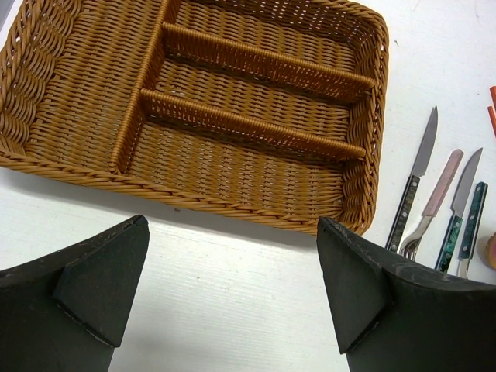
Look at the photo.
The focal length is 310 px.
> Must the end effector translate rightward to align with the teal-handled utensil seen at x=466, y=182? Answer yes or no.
yes
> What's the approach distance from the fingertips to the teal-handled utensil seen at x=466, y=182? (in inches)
8
